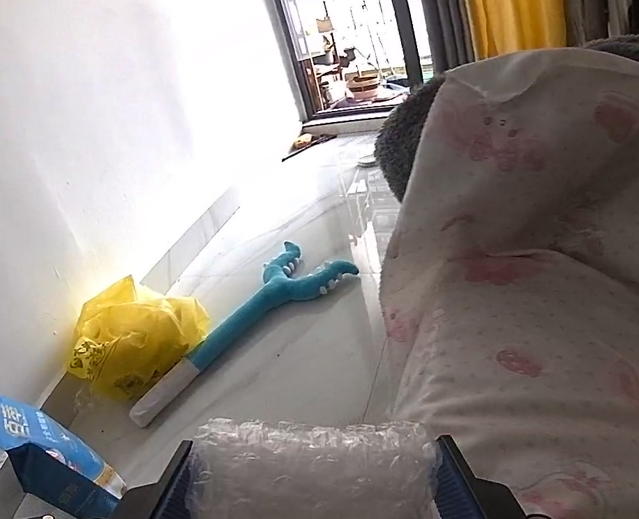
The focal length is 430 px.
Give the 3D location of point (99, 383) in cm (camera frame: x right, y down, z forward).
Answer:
(-48.4, 25.5, 82.2)

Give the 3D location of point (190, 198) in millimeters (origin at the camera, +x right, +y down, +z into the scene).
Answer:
(-428, -214, 1391)

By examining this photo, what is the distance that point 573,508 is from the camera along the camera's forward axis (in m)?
0.128

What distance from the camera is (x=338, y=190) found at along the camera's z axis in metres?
1.561

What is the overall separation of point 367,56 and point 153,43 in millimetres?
2038

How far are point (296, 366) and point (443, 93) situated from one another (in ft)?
2.269

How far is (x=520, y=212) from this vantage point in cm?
27.0

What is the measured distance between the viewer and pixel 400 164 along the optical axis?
33.6 centimetres

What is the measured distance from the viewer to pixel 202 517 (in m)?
0.093

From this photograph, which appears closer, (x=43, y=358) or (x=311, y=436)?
(x=311, y=436)

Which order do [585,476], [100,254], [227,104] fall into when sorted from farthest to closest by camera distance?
[227,104], [100,254], [585,476]

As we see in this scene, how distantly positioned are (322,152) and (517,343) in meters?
1.836

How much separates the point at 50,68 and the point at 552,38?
175.6 cm

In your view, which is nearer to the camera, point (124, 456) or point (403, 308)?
point (403, 308)

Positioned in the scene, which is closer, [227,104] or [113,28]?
[113,28]

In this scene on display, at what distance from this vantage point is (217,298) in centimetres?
114.8

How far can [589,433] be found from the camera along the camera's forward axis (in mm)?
159

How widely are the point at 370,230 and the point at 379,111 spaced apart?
3.987 feet

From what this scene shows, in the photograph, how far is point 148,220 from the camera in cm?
120.2

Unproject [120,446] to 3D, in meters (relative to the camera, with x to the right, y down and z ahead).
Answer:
(-0.427, 0.383, 0.776)

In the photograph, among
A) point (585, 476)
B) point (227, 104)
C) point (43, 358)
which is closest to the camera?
point (585, 476)

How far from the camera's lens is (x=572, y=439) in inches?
6.26

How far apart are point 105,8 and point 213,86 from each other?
0.583m
